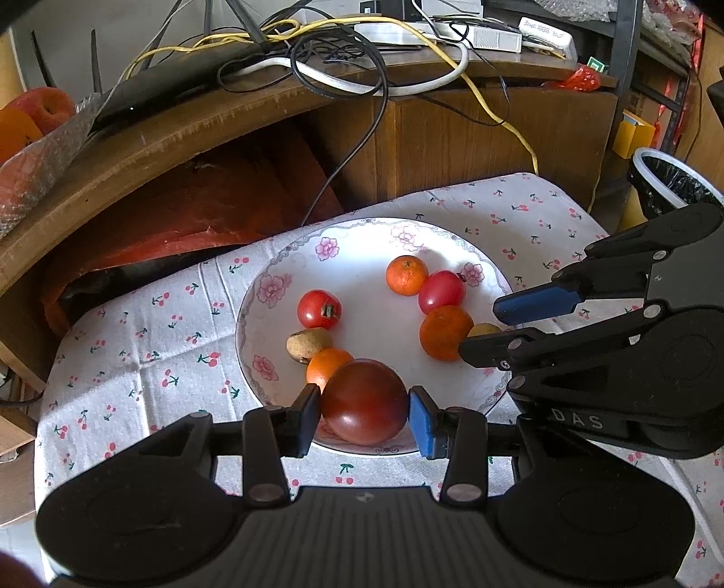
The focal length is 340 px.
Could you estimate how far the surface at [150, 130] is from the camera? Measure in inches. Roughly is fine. 7
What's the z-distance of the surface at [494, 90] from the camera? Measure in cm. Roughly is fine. 27
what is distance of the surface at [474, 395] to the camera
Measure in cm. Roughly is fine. 19
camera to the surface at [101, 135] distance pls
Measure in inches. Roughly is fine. 9
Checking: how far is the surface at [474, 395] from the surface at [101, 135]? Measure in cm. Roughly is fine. 39
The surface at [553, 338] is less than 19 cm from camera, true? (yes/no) Yes.
